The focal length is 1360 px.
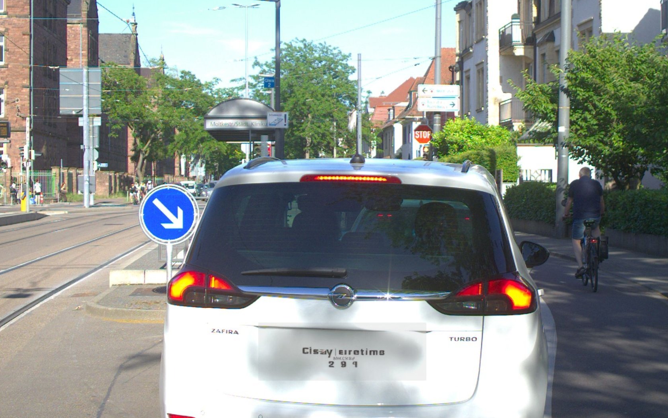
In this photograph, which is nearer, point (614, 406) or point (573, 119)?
point (614, 406)

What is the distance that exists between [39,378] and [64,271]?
1208cm

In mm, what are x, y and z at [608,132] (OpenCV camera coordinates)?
(6940, -1911, 34358)

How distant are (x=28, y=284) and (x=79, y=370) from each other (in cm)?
900

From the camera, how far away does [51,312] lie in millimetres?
15479

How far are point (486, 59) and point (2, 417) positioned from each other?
63.7 metres

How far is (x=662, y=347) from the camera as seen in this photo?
13079mm

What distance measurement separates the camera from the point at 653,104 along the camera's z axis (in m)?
30.0

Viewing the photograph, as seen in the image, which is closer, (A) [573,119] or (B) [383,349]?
(B) [383,349]

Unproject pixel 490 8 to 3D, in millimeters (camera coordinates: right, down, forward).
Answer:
(8080, -10251, 70171)

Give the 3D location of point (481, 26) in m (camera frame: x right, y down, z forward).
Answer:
(8.02, -9.85, 73.89)

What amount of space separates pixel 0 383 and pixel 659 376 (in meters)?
5.27

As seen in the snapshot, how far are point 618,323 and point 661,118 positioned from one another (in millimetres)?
15565

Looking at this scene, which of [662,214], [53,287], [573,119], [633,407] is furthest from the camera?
[573,119]

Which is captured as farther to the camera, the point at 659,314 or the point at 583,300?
the point at 583,300

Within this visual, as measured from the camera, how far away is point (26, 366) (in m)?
11.3

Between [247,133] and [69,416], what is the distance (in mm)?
26816

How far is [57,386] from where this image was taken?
10.1m

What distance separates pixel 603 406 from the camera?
9.67 meters

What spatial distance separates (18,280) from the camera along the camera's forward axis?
20.5m

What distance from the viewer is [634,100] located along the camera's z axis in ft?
98.4

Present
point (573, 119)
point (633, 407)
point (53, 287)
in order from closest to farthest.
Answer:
point (633, 407) < point (53, 287) < point (573, 119)

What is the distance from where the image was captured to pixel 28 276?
21.4 m
